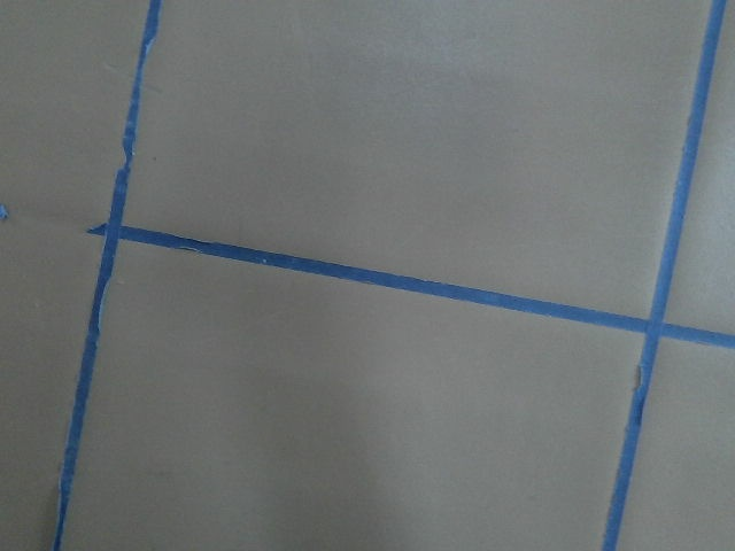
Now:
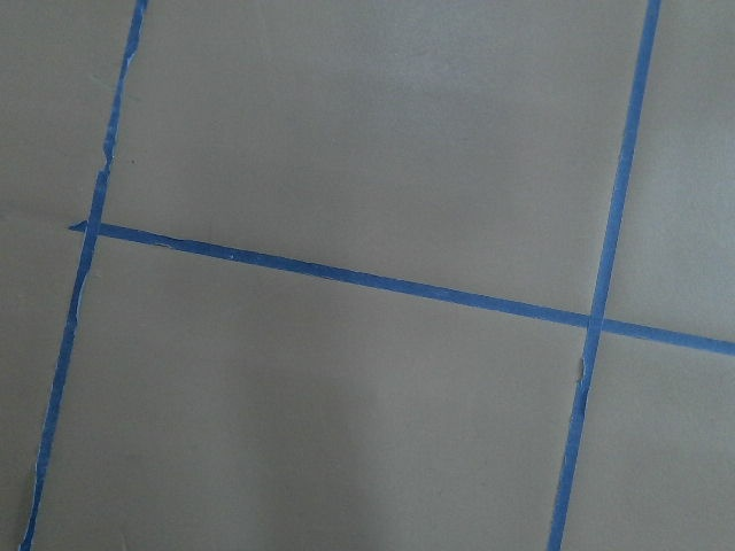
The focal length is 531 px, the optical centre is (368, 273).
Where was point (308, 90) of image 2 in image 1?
[343, 77]
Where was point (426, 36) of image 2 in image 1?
[473, 16]
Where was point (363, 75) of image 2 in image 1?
[404, 60]
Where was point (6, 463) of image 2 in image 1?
[29, 480]
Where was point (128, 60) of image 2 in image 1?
[146, 46]
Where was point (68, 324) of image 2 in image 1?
[90, 334]
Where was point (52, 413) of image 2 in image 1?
[76, 429]
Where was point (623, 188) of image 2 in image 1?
[686, 183]
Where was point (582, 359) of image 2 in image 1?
[640, 367]
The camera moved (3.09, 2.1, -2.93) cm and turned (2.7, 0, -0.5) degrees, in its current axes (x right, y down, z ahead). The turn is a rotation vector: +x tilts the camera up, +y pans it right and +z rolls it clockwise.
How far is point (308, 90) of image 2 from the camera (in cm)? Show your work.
Match in image 1: (343, 77)
Lens distortion: small
Corrected for the turn = (343, 77) rotated by (-2.7, 0, 0.5) degrees = (345, 105)
Disparity in x = 345 − 308 = 37 px
Pixels from centre = 345 − 368 = -23 px
Depth = (focal length × move right − pixels from centre × move ahead) / disparity = (531 × 3.09 − (-23) × (-2.93)) / 37 = (1640.79 − 67.39) / 37 = 1573.4 / 37 = 42.5 cm
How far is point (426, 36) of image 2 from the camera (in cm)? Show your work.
Match in image 1: (473, 16)
Lens distortion: small
Corrected for the turn = (473, 16) rotated by (-2.7, 0, 0.5) degrees = (473, 47)
Disparity in x = 473 − 426 = 47 px
Pixels from centre = 473 − 368 = 105 px
Depth = (focal length × move right − pixels from centre × move ahead) / disparity = (531 × 3.09 − 105 × (-2.93)) / 47 = (1640.79 − (-307.65)) / 47 = 1948.44 / 47 = 41.5 cm
